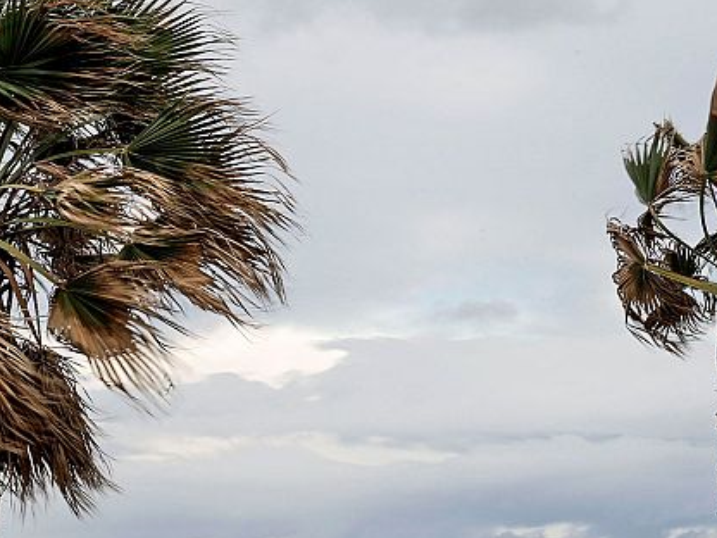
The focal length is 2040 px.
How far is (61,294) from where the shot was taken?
13984 millimetres

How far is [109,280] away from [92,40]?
1901 millimetres

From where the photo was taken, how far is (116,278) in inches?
547

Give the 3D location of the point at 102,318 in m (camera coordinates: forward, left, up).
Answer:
(13.85, 1.73, -0.33)

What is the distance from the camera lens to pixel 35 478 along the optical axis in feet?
48.0

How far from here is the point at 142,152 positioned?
14.7 meters

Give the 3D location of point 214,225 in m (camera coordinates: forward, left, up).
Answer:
(14.70, 1.04, 0.32)

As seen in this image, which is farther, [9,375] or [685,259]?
[685,259]

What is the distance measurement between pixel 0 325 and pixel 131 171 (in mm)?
1422

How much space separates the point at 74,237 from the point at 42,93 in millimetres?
1079

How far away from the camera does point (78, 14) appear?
14.7 metres

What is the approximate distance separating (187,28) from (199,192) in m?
1.34

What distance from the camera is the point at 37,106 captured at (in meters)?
14.5

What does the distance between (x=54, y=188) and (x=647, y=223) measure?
474 centimetres

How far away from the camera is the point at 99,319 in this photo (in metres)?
13.9

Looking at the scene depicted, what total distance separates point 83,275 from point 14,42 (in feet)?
6.08

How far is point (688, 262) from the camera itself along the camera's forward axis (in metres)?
16.5

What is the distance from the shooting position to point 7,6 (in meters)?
14.6

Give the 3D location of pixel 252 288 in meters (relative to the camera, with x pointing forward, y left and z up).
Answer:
(14.67, 0.76, -0.14)
